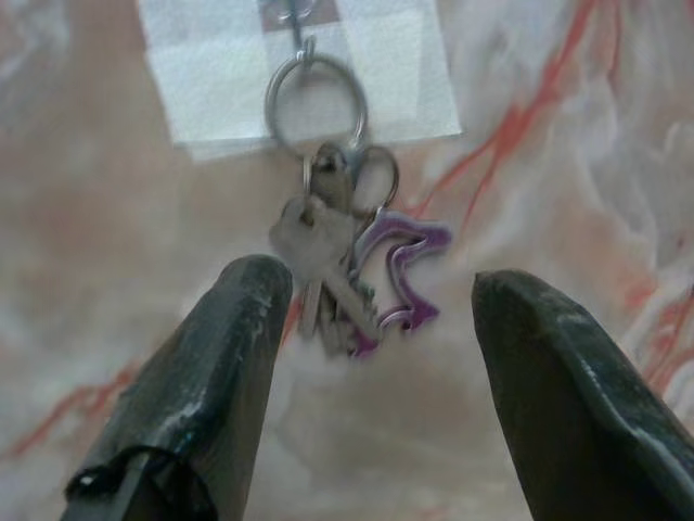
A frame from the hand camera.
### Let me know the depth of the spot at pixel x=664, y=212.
0.196 m.

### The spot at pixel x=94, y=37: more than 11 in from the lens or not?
Nope.

